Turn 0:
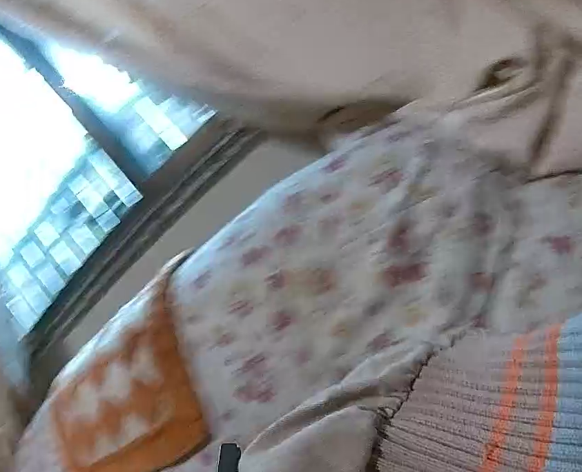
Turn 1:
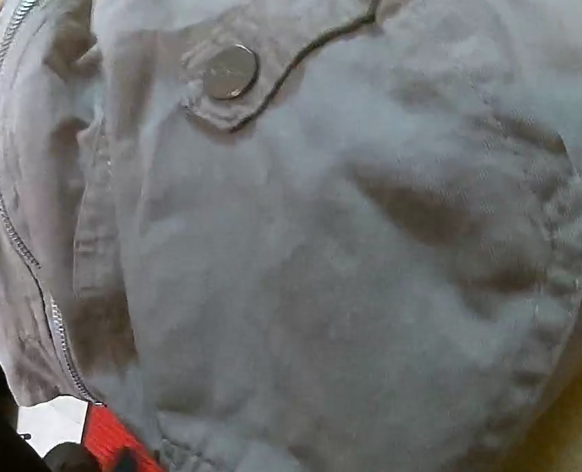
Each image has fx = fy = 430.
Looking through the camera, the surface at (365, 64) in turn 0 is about 62.3 cm away.
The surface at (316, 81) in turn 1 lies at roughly 8.2 cm from the camera.
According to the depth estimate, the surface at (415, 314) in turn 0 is 49.5 cm from the camera.
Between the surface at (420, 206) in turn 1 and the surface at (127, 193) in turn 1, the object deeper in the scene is the surface at (127, 193) in turn 1.
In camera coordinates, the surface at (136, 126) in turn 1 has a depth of 10.6 cm.
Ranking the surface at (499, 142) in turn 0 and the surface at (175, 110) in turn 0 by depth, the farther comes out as the surface at (175, 110) in turn 0.
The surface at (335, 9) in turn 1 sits 8.1 cm from the camera.
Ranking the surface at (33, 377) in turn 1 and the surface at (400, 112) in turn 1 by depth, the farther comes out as the surface at (33, 377) in turn 1.
